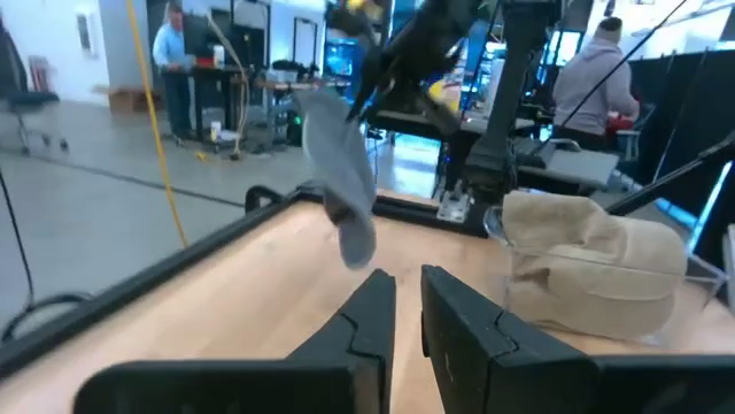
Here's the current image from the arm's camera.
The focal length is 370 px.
(1) Tell me the distance from the viewpoint to the spot at <577, 315>.
Solution: roughly 0.4 metres
(2) Identify the one closer to the camera: the spot at <605, 232> or the spot at <98, 213>.
Solution: the spot at <605, 232>
(3) How far does the spot at <98, 213> sit from the spot at <577, 315>?
Solution: roughly 3.1 metres
(4) Could you figure out which of the spot at <229, 66> and the spot at <114, 69> is farther away?
Solution: the spot at <114, 69>
